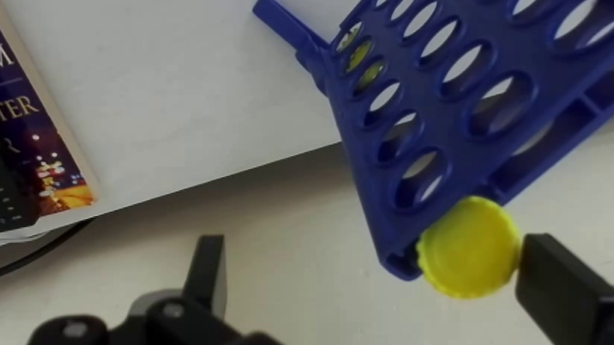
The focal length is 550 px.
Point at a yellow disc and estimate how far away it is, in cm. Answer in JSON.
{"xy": [469, 245], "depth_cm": 16.5}
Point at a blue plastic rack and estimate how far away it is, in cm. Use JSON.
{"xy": [473, 75], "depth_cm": 19.6}
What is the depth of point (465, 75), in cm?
20.1
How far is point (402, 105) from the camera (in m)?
0.223
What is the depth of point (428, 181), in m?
0.185
